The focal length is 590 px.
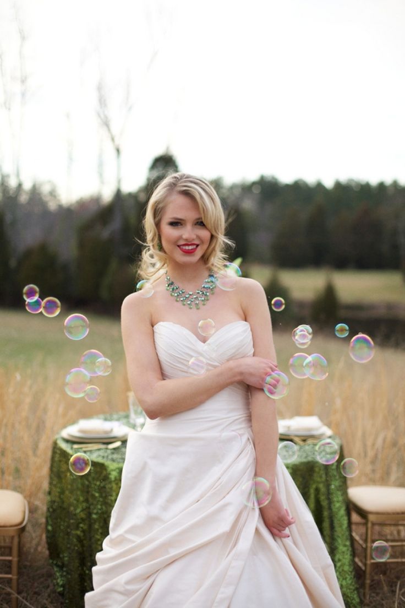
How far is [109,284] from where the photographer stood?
15266mm

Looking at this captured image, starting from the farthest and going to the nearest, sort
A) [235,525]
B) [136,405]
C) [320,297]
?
[320,297] > [136,405] > [235,525]

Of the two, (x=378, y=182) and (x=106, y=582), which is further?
(x=378, y=182)

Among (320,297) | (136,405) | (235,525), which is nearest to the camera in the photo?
(235,525)

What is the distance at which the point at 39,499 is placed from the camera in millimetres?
4195

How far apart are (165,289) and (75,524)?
4.44 ft

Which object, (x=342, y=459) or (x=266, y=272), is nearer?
(x=342, y=459)

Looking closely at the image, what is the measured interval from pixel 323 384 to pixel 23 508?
3368 millimetres

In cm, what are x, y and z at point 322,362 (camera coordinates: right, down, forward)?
(57, 27, 278)

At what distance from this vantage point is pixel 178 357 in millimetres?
2287

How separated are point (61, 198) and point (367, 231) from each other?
816 centimetres

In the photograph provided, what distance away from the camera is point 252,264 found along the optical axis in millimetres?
15453

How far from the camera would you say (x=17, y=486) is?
4.27 metres

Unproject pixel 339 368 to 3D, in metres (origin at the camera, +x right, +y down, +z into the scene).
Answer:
(1.03, 0.49, 4.45)

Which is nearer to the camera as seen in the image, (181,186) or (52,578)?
(181,186)

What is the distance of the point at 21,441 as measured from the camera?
4137 mm

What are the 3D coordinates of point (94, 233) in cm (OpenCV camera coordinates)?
(-284, -184, 1552)

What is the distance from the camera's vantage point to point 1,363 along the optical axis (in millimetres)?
8172

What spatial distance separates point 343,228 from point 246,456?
13.6m

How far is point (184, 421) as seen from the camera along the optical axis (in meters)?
2.25

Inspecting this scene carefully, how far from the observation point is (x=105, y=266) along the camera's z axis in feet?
51.6

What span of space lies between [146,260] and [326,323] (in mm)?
11648

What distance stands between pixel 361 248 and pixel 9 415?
41.5 ft
